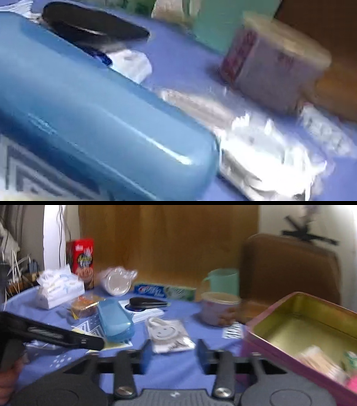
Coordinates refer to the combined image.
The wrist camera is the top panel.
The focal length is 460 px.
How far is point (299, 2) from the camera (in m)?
0.516
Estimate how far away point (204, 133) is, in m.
0.205
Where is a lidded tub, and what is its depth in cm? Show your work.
Location: (276, 66)
Endpoints: (231, 41), (312, 88)
Span in the image = √((312 − 231)² + (88 − 41)²) = 94 px
Physical span ≈ 7.5 cm
Distance = focal length × physical span / span in the image = 460 × 7.5 / 94 = 36.7 cm
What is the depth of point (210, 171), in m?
0.194
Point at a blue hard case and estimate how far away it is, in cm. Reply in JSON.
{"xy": [79, 109], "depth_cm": 19.0}
